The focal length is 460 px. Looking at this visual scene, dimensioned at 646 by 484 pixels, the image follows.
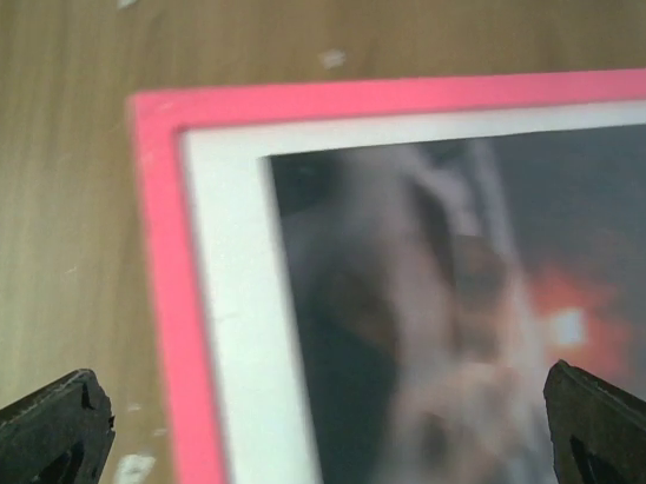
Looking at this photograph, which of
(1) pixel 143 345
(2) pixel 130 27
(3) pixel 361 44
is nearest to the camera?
(1) pixel 143 345

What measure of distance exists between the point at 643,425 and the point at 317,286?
0.655ft

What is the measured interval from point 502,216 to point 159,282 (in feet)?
0.703

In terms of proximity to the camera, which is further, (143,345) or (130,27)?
(130,27)

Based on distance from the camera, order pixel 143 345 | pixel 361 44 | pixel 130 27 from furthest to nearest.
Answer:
pixel 361 44 > pixel 130 27 > pixel 143 345

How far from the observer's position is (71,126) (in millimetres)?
254

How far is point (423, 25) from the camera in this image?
32.2 cm

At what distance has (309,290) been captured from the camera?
259mm

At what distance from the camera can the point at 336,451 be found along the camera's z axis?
0.800 ft

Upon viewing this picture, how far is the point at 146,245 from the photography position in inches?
9.82

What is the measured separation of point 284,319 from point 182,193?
9.0 cm

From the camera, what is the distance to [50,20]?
263 millimetres

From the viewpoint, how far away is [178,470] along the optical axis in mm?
227

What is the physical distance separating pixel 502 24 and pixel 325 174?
19.1 centimetres

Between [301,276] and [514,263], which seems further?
[514,263]

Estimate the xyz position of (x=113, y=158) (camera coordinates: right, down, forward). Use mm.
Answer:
(-116, -47, 256)

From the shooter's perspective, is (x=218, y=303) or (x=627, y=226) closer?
(x=218, y=303)

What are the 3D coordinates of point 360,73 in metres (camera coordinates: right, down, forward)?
(0.025, -0.111, 0.303)

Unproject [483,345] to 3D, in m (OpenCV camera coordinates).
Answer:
(0.098, 0.063, 0.280)

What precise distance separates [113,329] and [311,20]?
0.226 m

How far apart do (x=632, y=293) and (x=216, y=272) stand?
27.7 centimetres

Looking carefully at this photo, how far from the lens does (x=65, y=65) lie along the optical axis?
26.0cm

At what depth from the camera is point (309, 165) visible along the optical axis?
0.274 metres
